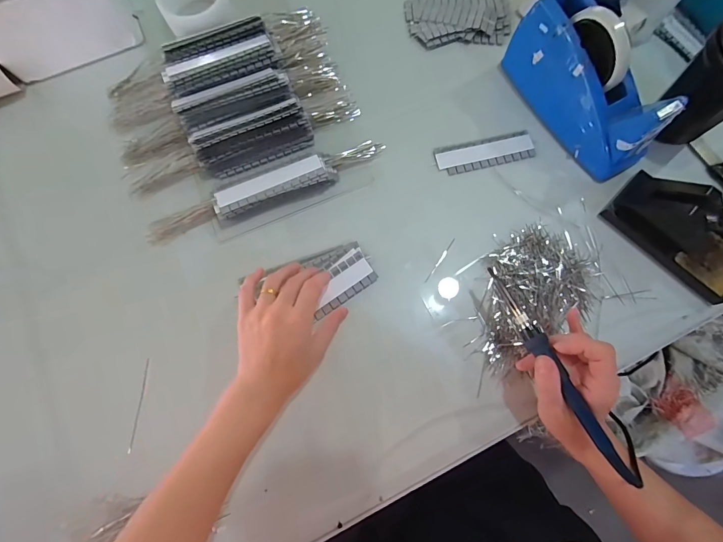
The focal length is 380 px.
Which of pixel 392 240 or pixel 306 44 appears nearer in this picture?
pixel 392 240

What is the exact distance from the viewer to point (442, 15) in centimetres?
52.0

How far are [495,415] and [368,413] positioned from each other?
134 mm

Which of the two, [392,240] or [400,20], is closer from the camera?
[392,240]

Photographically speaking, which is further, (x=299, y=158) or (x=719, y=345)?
(x=719, y=345)

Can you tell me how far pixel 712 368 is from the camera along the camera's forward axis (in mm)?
733

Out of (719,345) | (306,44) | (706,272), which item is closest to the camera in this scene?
(706,272)

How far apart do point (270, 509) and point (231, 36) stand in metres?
0.55

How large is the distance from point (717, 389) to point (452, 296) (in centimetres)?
71.9

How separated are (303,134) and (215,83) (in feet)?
0.42

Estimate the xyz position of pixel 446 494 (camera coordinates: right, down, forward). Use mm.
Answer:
(100, 261, 437)

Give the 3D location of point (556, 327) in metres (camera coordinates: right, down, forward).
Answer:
(0.220, 0.063, 0.411)

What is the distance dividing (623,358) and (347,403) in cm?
32.3

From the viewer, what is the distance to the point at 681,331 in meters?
0.41

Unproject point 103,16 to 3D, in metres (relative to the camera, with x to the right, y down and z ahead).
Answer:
(-0.328, -0.326, 0.498)

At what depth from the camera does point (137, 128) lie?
0.50m

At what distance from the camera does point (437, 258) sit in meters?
0.44

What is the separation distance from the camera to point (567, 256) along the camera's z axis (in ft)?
1.40

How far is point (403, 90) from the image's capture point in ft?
1.63

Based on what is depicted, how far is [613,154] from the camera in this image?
0.42 m

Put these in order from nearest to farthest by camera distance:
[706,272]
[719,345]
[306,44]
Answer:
[706,272] → [306,44] → [719,345]

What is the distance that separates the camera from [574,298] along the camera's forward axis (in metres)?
0.42

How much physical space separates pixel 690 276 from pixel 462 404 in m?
0.30
